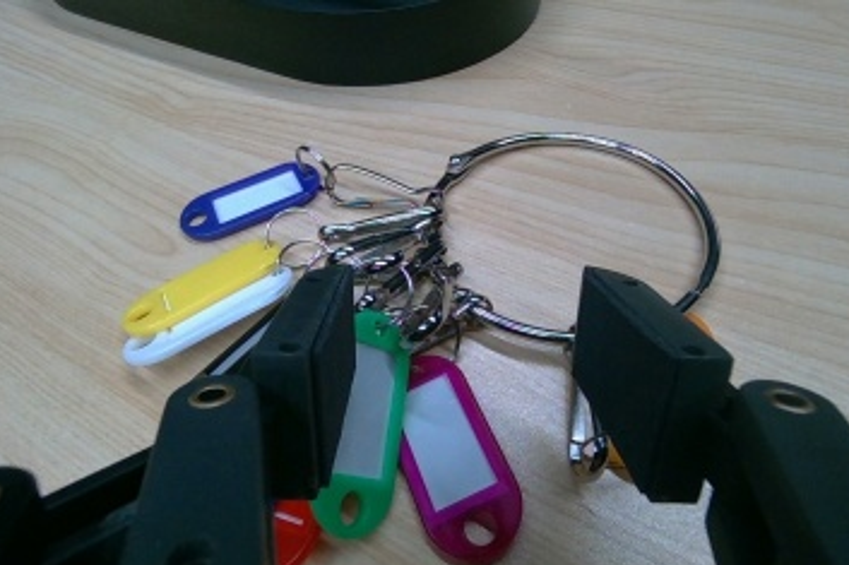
Pushing the yellow tag @ (248, 263) in a straight line until it touches the magenta tag @ (462, 486): which way does the yellow tag @ (248, 263) travel in the camera's view, left or right?
right

Sweeping your eyes across the image from right to left, which do you reach first, the magenta tag @ (462, 486) or the yellow tag @ (248, 263)?
the magenta tag

If this scene were split into depth-ordered layers for compositing, would the layer for the magenta tag @ (462, 486) sit below the layer for the blue tag @ (248, 200)?
no

Working up from the photo's lower edge, would the magenta tag @ (462, 486) be met later than the yellow tag @ (248, 263)?
no

If this photo were turned upside down, which would then appear higher in it: the magenta tag @ (462, 486) or the blue tag @ (248, 200)?
the magenta tag

